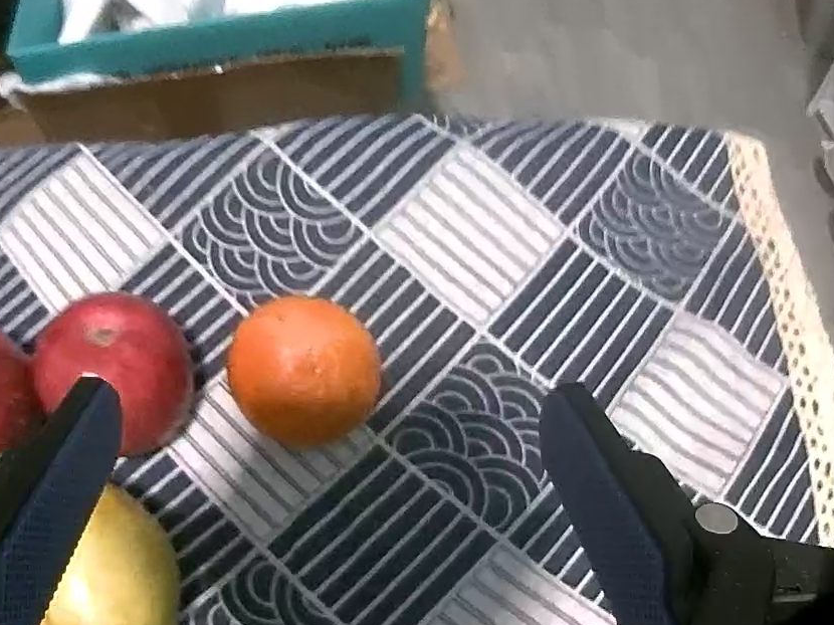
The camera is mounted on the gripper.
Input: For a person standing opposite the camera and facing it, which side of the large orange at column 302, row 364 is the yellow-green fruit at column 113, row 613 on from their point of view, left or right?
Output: right
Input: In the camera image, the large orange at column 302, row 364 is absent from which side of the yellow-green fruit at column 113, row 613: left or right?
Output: left
